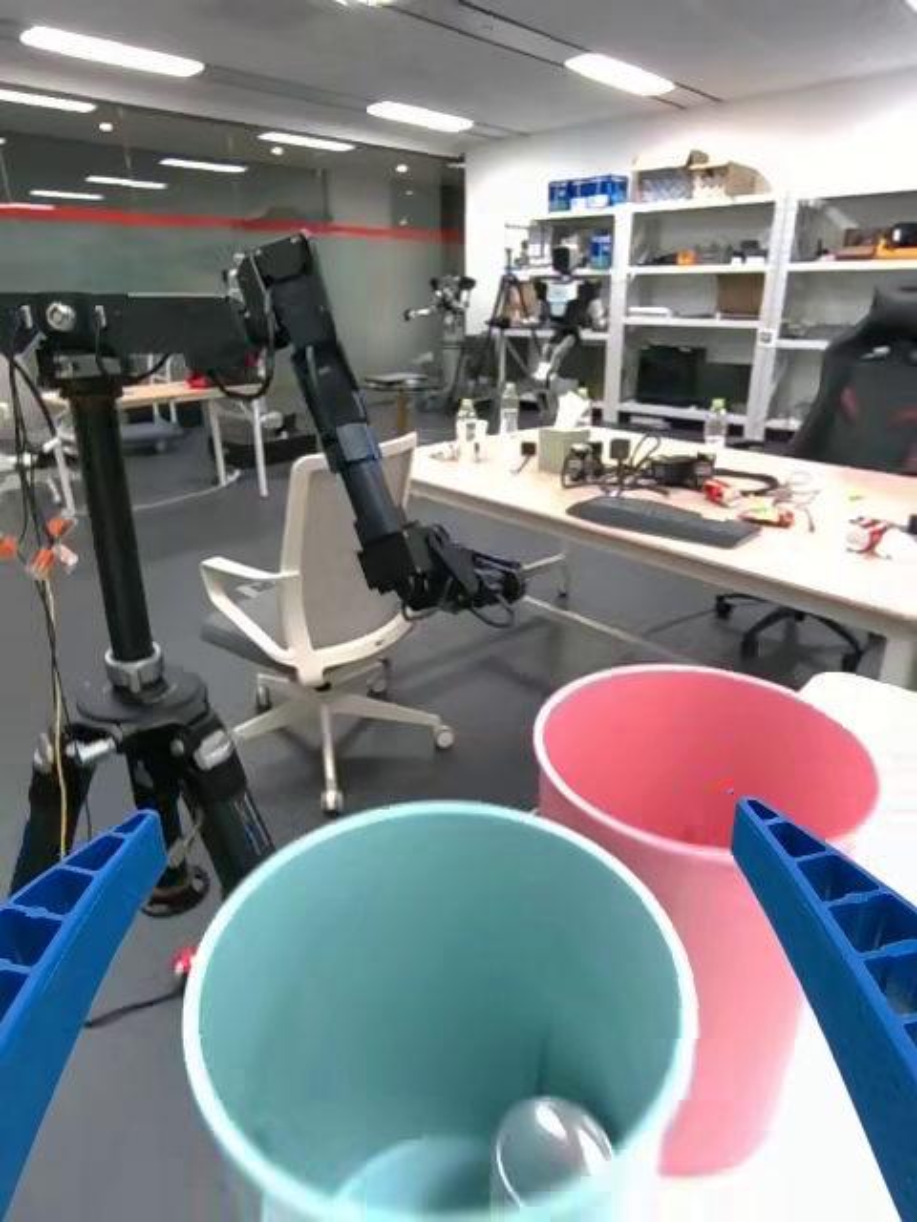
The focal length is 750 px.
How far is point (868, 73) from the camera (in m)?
5.526
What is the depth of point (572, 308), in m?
5.474
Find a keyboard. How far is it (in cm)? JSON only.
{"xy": [639, 516], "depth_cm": 177.7}
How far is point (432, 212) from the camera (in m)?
7.860
